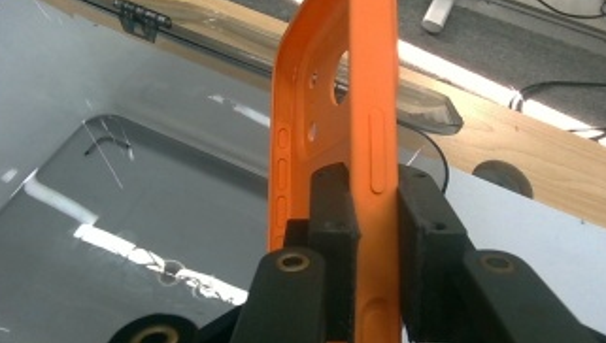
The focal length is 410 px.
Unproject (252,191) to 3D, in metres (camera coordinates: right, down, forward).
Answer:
(-0.032, 0.013, 0.268)

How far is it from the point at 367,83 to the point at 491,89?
129.5 centimetres

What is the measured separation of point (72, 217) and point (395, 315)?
229mm

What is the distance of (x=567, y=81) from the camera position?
50.44 inches

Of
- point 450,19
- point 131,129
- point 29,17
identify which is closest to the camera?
point 29,17

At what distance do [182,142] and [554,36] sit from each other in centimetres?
153.0

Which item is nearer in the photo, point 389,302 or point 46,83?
point 389,302

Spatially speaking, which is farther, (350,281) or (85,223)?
(85,223)

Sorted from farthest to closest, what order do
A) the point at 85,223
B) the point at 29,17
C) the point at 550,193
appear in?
the point at 550,193 → the point at 85,223 → the point at 29,17

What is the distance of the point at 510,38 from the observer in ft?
4.467

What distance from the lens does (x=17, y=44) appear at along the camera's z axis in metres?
0.229

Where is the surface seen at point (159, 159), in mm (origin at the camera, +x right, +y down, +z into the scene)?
(-94, -8, 277)

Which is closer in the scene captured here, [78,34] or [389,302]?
[389,302]

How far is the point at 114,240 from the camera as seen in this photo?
247mm

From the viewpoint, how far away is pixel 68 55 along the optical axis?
1.041 feet

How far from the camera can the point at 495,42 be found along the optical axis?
1.344m

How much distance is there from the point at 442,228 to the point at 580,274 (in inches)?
9.52

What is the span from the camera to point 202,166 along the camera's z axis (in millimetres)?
276

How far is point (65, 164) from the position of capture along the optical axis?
270 millimetres

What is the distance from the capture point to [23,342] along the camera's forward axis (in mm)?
216

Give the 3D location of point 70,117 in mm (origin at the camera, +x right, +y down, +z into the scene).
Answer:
(-158, -37, 290)
